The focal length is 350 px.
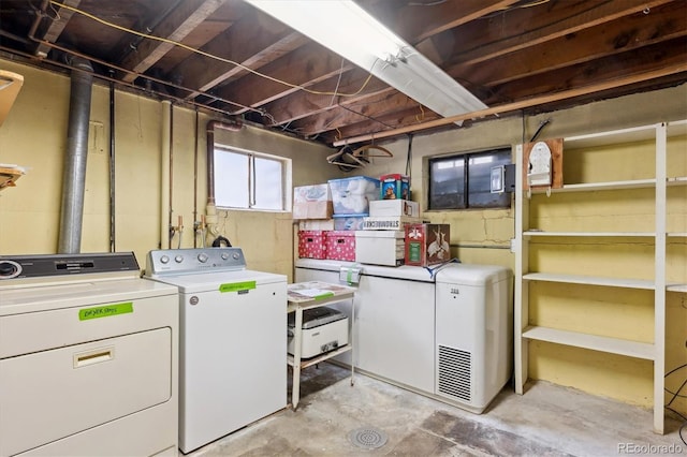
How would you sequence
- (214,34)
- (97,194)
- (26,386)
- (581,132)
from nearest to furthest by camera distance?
(26,386)
(214,34)
(97,194)
(581,132)

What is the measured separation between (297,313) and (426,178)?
2018 millimetres

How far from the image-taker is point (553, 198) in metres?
2.94

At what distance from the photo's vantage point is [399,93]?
2.79 metres

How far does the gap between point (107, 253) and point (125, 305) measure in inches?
22.4

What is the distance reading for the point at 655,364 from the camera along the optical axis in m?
2.25

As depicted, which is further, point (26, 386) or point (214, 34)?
point (214, 34)

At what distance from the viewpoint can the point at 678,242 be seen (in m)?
2.44

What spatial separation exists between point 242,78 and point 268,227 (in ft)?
4.42

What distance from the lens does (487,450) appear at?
205cm

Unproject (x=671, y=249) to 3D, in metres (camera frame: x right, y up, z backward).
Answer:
(2.32, -0.15, -2.47)

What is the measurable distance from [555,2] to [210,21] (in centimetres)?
180

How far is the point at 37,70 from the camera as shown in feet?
7.04

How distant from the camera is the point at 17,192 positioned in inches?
82.0

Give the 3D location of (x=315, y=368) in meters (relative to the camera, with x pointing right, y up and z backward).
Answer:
(-0.27, -1.31, -3.25)

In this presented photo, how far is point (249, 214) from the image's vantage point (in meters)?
3.25

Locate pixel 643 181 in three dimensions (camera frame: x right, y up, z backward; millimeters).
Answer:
(1953, 304, -2271)

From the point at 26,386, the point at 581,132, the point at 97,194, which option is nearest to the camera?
the point at 26,386

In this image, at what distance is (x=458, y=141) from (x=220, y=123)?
220cm

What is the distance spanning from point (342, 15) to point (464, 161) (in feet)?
7.37

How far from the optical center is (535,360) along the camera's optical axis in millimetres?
3016

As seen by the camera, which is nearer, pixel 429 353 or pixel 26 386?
pixel 26 386
